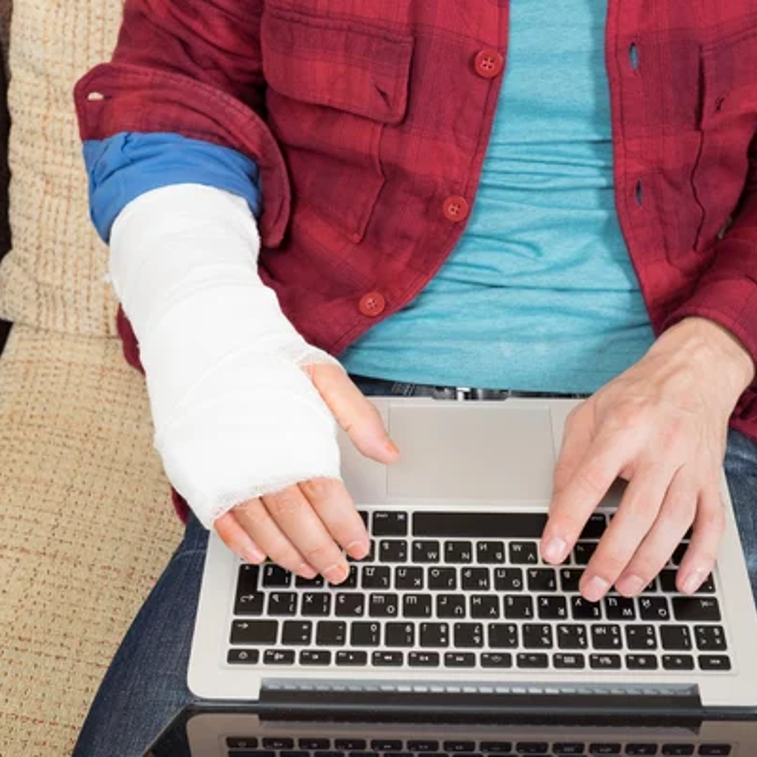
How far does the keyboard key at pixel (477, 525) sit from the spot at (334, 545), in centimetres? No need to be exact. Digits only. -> 10
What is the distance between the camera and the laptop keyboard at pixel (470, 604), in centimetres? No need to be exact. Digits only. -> 97
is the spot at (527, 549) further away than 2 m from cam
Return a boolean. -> False
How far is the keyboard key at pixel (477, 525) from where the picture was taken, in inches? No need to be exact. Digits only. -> 40
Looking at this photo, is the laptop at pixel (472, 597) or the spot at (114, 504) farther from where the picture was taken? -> spot at (114, 504)
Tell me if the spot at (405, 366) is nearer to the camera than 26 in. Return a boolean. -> False
